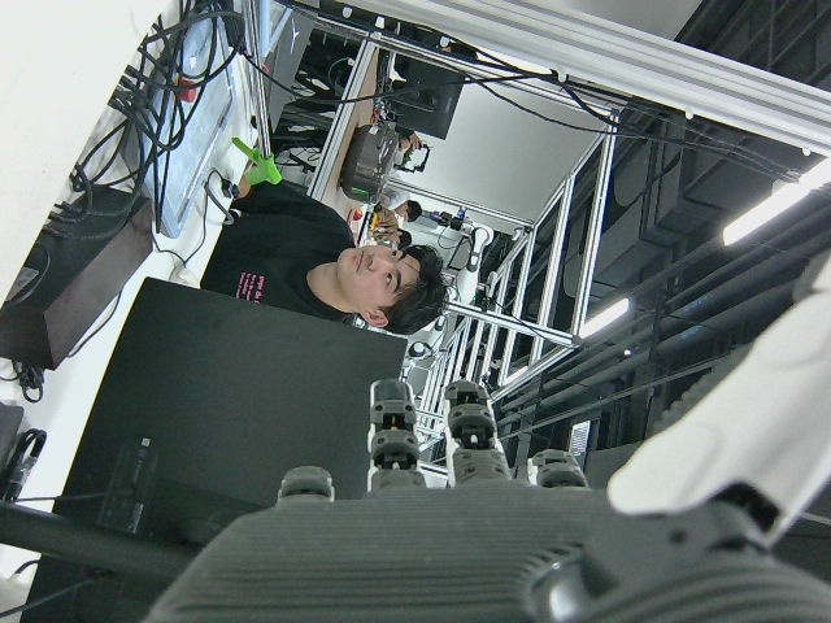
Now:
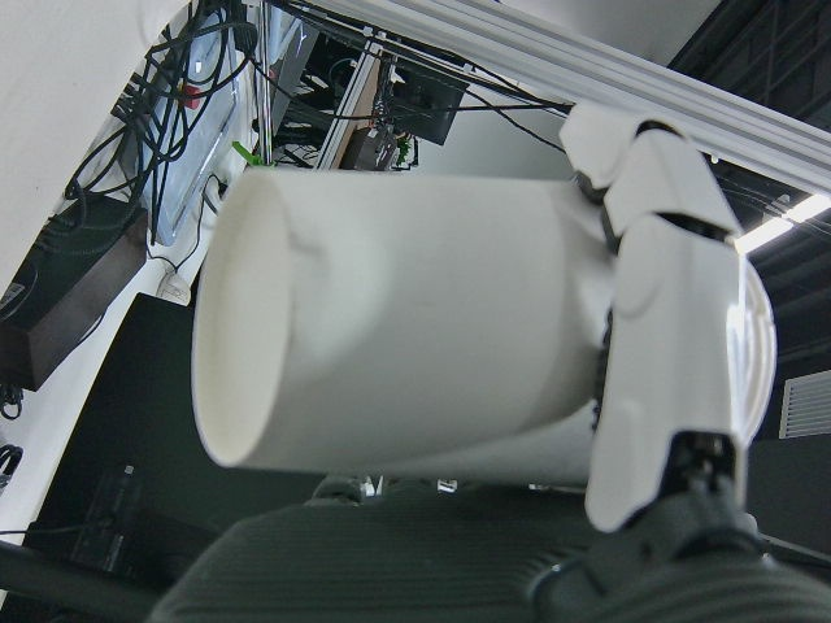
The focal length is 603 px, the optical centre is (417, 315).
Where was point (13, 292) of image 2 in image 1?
[27, 277]
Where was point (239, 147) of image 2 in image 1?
[239, 143]
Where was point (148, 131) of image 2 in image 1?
[147, 123]
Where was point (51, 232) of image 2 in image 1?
[59, 219]
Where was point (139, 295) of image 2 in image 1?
[147, 279]
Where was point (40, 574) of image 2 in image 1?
[67, 535]
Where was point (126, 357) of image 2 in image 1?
[138, 337]
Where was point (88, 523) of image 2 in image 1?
[110, 492]
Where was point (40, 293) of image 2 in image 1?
[54, 276]
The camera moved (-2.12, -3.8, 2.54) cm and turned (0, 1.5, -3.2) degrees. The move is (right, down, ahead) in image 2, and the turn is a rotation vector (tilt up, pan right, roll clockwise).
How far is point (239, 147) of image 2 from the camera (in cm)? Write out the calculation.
In image 1: (239, 143)
Lens distortion: small
Without the rotation = (239, 143) rotated by (0, -1.5, 3.2) degrees = (232, 131)
Parallax in y = 131 - 147 = -16 px
Pixels from centre = 131 - 315 = -184 px
Depth = (focal length * move down - pixels from centre * move ahead) / parallax = (603 * (-3.8) - (-184) * 2.54) / (-16) = (-2291.4 - (-467.36)) / (-16) = -1824.04 / (-16) = 114.0 cm
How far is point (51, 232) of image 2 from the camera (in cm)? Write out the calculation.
In image 1: (59, 219)
Lens distortion: small
Without the rotation = (59, 219) rotated by (0, -1.5, 3.2) degrees = (43, 197)
Parallax in y = 197 - 232 = -35 px
Pixels from centre = 197 - 315 = -118 px
Depth = (focal length * move down - pixels from centre * move ahead) / parallax = (603 * (-3.8) - (-118) * 2.54) / (-35) = (-2291.4 - (-299.72)) / (-35) = -1991.68 / (-35) = 56.9 cm
